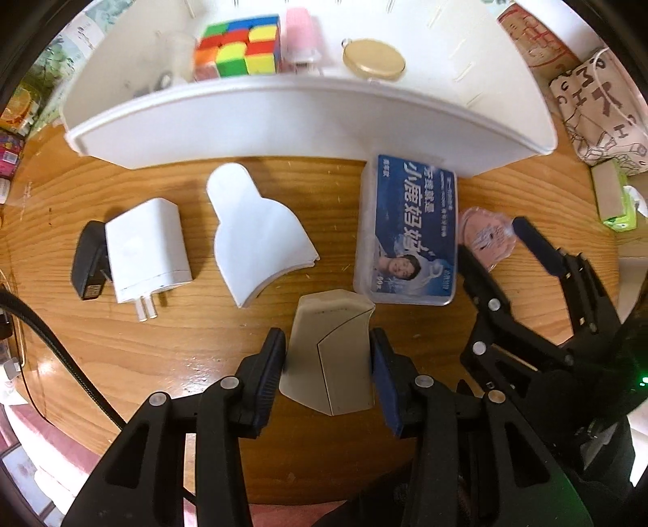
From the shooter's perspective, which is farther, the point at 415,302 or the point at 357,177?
the point at 357,177

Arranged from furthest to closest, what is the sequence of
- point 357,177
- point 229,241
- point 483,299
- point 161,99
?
1. point 357,177
2. point 229,241
3. point 483,299
4. point 161,99

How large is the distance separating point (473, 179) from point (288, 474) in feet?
0.99

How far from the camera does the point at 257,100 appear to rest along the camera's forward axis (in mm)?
82

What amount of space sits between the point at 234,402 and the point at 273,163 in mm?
148

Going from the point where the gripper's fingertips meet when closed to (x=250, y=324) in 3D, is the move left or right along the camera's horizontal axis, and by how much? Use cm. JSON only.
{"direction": "left", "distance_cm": 5.0}

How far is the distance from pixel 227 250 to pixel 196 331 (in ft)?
0.22

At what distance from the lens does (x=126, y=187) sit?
149 mm

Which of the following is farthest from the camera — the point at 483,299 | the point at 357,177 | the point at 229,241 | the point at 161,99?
the point at 357,177

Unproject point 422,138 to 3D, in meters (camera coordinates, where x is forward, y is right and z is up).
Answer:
(0.110, 0.051, 0.069)

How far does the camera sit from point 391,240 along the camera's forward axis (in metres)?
0.13

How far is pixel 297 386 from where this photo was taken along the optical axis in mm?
106

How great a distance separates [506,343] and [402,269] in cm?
7.5

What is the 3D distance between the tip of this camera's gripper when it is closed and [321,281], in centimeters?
4.3

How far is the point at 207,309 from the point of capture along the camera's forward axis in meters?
0.16

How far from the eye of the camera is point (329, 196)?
0.535 feet

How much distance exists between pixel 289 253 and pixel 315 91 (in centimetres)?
8.6

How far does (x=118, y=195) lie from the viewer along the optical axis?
5.85 inches

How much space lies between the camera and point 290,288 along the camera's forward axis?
16.2 centimetres

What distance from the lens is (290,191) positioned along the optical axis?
161mm

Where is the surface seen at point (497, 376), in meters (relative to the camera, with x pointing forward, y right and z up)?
(0.091, 0.084, -0.051)

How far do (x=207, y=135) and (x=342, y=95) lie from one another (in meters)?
0.08

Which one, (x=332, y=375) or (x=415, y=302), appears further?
(x=415, y=302)

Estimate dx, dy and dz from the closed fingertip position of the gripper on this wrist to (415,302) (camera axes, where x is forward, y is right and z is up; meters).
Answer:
(0.006, 0.053, 0.017)

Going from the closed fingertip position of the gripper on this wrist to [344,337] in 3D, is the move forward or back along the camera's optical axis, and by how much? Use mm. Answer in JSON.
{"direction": "back", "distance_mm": 24}

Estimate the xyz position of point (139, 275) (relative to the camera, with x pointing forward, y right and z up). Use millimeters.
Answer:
(125, -116, -3)

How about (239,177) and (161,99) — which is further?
(239,177)
